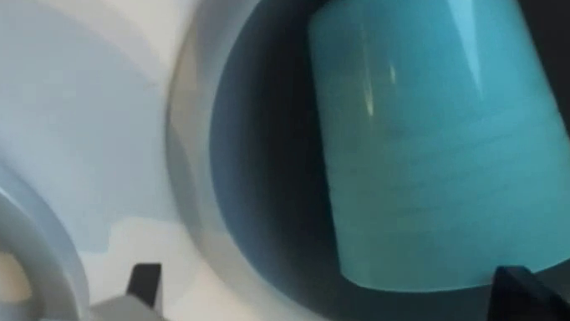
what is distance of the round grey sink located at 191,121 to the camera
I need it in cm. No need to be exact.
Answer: The depth is 16 centimetres.
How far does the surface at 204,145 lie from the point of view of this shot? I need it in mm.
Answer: 162 millimetres.
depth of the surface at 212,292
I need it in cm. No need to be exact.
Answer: I'd say 19 centimetres.
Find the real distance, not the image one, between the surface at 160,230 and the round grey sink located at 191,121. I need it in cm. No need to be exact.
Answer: 4 centimetres or so.
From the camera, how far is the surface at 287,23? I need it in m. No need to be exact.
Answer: 0.16 metres or so.
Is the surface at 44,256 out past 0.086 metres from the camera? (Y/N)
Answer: Y
